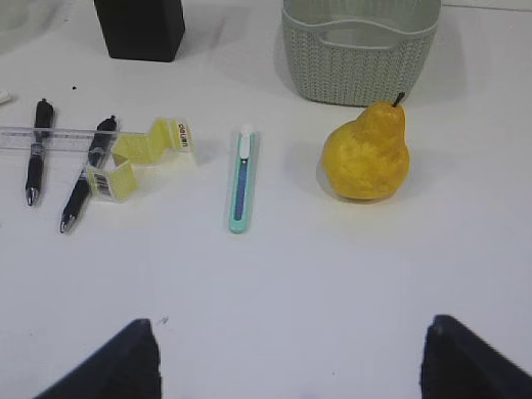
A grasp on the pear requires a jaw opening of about seven centimetres.
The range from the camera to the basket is forty-six centimetres.
